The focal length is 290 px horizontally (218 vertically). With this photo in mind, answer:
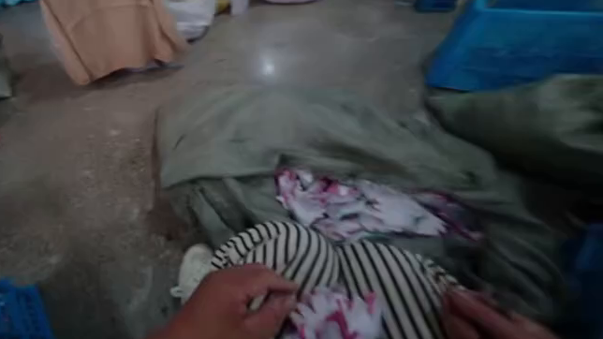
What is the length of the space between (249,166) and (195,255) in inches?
12.26

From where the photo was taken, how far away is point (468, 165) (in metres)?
0.93

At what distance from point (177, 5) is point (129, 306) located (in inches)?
69.20

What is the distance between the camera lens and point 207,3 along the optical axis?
1.49 meters

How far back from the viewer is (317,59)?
1537mm

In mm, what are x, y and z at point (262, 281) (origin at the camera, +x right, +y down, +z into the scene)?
(-38, 124, 303)

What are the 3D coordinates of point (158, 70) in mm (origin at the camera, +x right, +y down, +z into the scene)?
(-661, -641, 1273)

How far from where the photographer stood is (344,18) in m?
1.84

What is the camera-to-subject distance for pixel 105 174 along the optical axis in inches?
35.36

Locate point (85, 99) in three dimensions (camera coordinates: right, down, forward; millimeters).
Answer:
(-995, -398, 1119)

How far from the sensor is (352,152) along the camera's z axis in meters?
0.83

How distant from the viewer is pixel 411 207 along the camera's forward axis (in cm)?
83.8

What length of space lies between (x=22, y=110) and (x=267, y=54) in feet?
4.48

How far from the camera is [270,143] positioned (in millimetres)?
789

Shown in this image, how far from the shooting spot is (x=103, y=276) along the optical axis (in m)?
0.73

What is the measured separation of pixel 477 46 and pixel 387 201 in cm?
86.1
